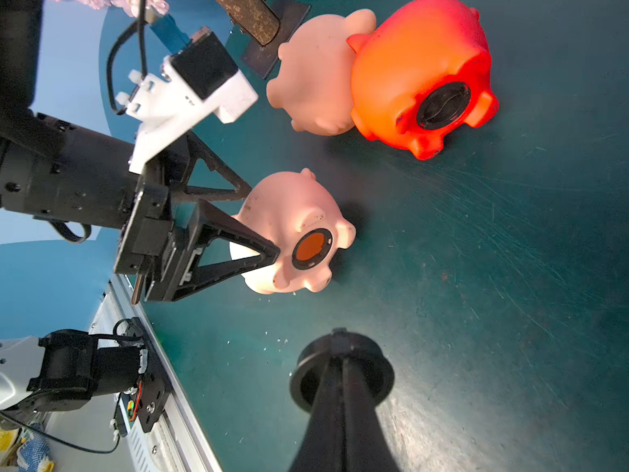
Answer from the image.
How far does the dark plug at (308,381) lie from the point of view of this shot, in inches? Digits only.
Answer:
4.0
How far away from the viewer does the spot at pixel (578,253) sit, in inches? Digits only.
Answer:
6.9
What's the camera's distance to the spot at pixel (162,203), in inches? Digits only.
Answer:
6.9
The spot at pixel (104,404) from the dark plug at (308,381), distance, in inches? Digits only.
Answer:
25.0
